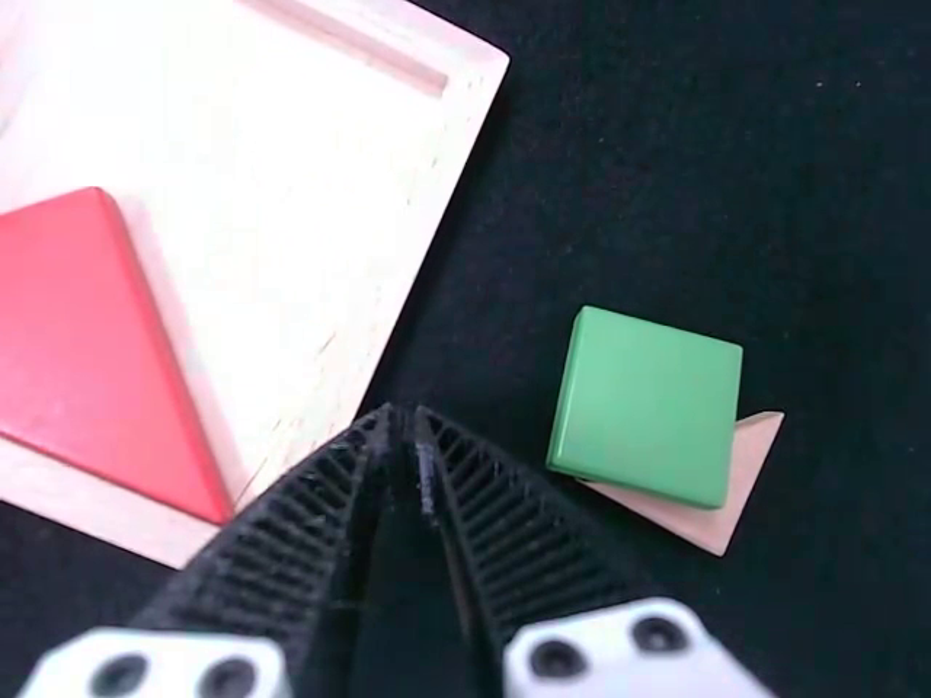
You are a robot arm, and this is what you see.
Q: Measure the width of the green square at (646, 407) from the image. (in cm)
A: ~3.6 centimetres
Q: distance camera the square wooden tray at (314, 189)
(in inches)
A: ~5.5 inches
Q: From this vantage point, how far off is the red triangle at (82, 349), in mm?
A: ~127 millimetres
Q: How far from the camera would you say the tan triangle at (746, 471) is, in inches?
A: ~5.6 inches
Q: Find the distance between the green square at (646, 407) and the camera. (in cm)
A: ~13.3 centimetres
